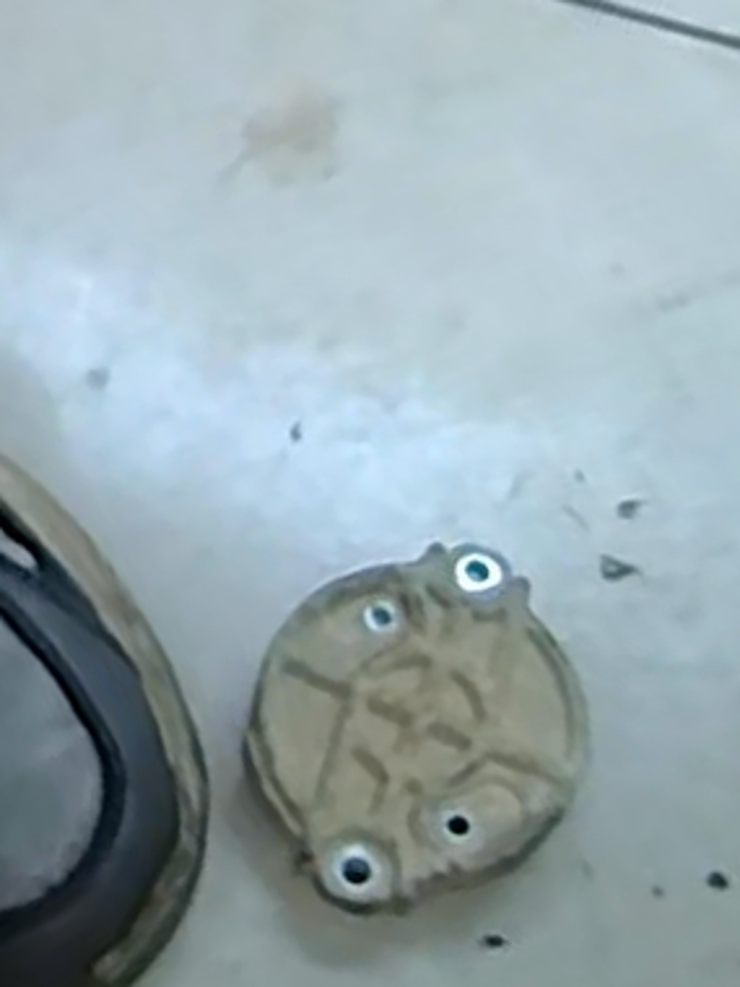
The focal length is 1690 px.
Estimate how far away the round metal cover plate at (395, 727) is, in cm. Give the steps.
Edges: (343, 576), (495, 874)
True span ≈ 7.0 cm
Span in pixels = √((495 − 343)² + (874 − 576)²) = 335 px
Depth = focal length × true span ÷ span in pixels = 1690 × 7.0 ÷ 335 = 35.3 cm
